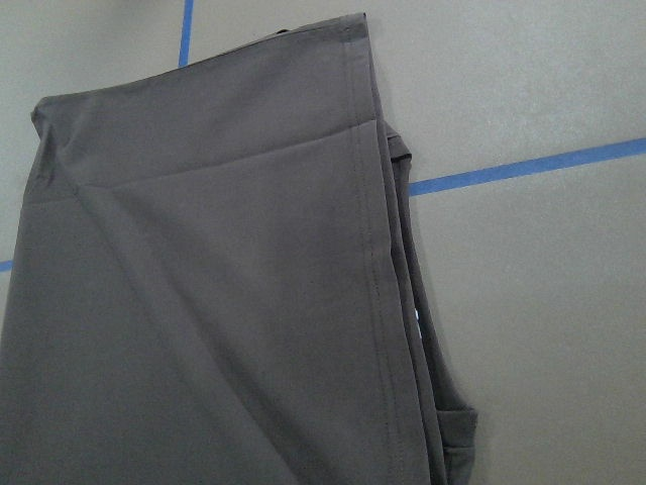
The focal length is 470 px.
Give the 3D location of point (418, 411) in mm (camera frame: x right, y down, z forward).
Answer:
(53, 96, 262)

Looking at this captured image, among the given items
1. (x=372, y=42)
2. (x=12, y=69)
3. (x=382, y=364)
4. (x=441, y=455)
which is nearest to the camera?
(x=441, y=455)

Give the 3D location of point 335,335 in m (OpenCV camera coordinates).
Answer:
(0.007, 0.060, 0.294)

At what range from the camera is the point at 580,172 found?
0.931 ft

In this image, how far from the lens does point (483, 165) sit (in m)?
0.306

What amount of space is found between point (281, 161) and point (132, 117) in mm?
169

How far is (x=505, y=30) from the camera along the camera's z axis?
33.9cm

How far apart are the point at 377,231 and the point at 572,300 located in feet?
0.397

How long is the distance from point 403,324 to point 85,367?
237 millimetres

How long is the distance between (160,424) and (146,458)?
22 millimetres

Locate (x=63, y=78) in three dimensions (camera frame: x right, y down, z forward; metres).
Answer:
(-0.278, -0.173, 0.495)

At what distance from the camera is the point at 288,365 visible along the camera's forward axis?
296mm

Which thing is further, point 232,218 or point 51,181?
point 51,181

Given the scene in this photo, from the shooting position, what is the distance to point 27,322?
0.377 metres

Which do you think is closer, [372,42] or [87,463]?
[87,463]

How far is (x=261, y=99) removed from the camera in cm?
39.0

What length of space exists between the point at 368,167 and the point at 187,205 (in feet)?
0.487

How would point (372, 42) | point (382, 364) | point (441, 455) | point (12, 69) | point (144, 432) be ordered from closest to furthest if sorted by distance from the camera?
1. point (441, 455)
2. point (382, 364)
3. point (144, 432)
4. point (372, 42)
5. point (12, 69)

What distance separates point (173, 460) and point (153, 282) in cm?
12.6

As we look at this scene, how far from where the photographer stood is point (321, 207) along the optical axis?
1.087 feet

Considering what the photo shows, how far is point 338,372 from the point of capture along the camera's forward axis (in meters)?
0.284

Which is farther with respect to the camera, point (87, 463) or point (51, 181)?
point (51, 181)

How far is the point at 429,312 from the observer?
283 millimetres
